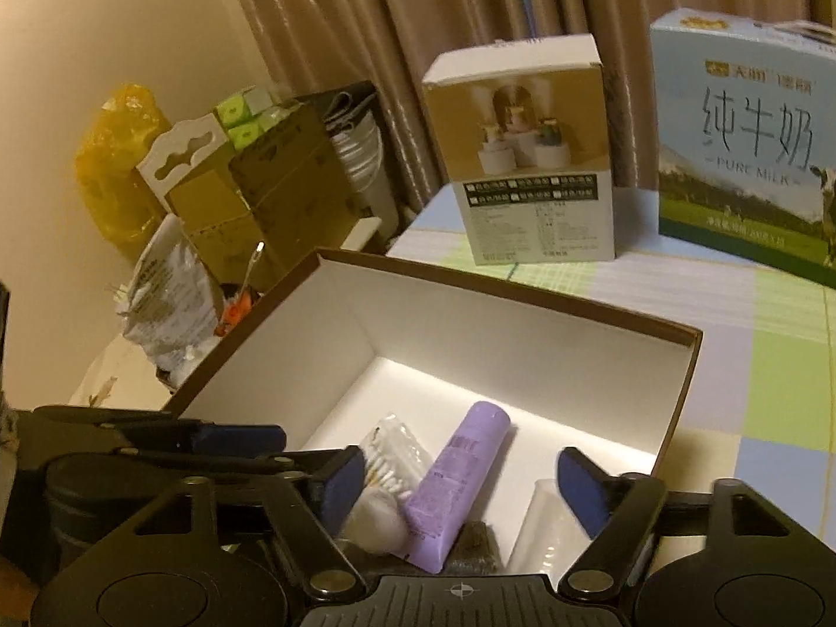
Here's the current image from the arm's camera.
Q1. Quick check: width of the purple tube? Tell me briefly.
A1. Looks like 1.3 inches.

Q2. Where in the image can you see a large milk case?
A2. [791, 155]

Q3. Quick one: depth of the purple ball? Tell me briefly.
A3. I don't see the purple ball anywhere in the frame.

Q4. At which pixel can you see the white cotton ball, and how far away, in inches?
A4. [378, 522], 8.6 inches

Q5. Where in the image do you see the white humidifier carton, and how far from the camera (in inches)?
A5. [536, 161], 12.3 inches

